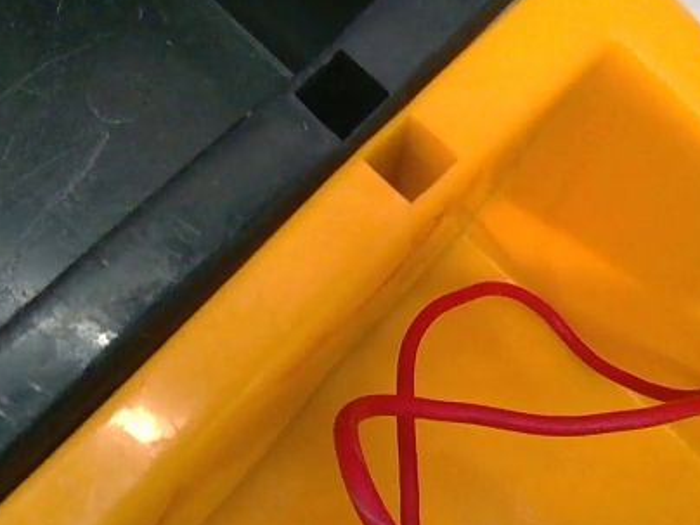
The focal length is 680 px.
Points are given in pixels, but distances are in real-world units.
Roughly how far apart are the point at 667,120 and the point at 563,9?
0.02 meters

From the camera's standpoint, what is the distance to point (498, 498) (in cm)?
13.4

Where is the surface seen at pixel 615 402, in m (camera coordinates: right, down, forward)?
(0.057, 0.030, 0.139)

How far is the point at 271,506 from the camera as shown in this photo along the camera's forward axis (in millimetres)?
131

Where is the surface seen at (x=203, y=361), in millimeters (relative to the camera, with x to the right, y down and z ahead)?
(-13, 9, 63)

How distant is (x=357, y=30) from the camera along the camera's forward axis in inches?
2.81

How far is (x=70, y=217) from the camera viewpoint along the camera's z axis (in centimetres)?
14.3

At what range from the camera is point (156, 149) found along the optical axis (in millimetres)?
147

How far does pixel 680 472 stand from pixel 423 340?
62mm

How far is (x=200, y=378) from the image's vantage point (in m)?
0.06

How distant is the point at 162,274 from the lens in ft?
0.21

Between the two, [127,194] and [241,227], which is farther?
[127,194]

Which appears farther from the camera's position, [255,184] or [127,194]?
[127,194]

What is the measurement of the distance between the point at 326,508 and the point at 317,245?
8.2 centimetres

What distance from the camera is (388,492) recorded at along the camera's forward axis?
0.435ft

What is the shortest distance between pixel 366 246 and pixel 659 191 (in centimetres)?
4.0

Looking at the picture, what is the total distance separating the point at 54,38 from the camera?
152mm

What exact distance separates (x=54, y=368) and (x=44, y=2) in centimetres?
11.6

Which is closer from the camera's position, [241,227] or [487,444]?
[241,227]

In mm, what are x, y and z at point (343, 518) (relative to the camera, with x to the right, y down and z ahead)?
(-1, 51, 131)

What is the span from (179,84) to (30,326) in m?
0.10
